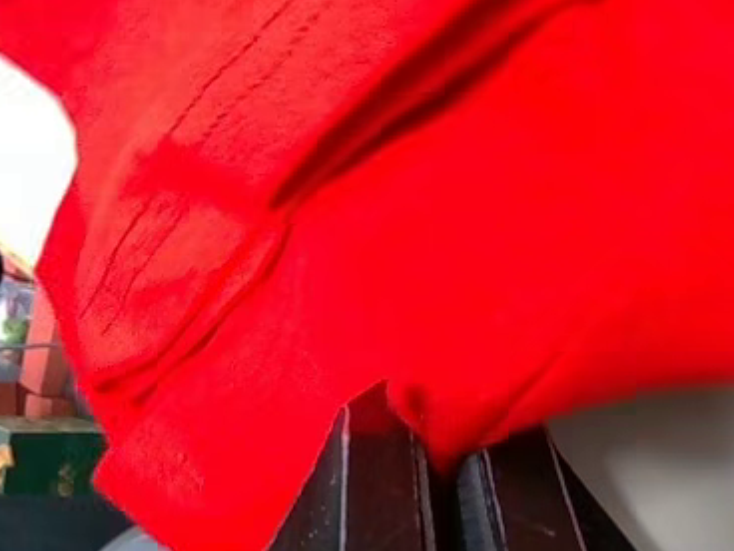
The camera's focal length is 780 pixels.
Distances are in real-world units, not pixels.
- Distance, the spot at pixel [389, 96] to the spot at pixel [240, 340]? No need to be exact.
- 4 cm.
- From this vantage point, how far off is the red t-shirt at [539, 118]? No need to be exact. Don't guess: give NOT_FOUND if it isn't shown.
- 9 cm.
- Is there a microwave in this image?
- No.
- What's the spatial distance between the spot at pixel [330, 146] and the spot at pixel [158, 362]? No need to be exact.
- 5 cm.
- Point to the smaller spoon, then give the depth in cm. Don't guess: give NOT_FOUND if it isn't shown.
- NOT_FOUND
